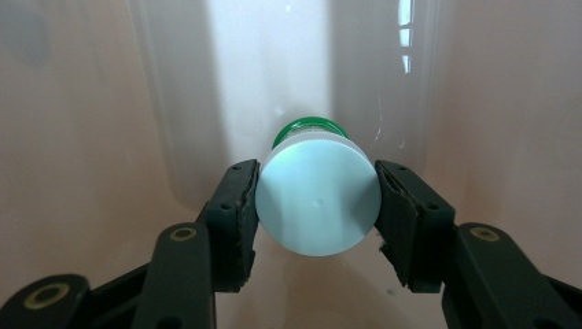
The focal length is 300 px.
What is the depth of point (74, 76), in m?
0.14
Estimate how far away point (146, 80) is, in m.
0.15
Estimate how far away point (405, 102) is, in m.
0.16
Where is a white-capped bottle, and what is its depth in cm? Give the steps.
Pixel: (316, 196)
Opposite edges: (271, 235), (359, 146)
Size in the image = √((359 - 271)² + (235 - 146)²) = 125 px
Real size ≈ 3.7 cm
Distance = focal length × real size / size in the image = 300 × 3.7 / 125 = 8.9 cm
